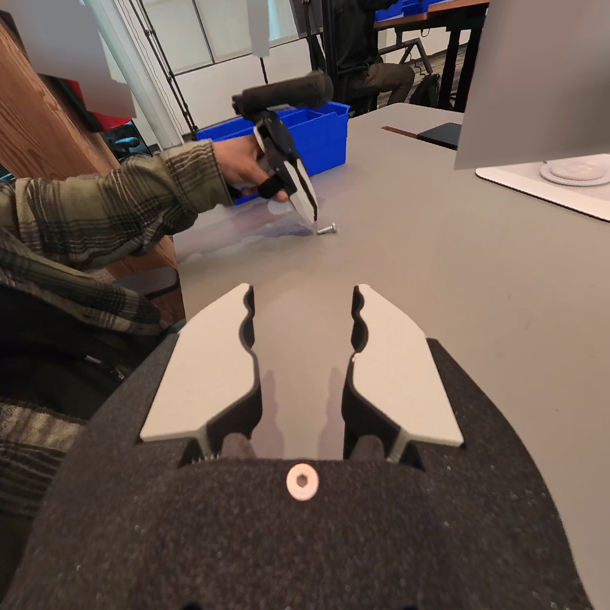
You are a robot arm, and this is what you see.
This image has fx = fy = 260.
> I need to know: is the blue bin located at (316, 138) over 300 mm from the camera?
yes
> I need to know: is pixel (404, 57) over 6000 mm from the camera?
no
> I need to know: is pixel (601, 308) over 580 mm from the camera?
no
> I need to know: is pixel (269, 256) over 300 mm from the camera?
yes
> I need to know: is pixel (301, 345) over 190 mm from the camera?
yes
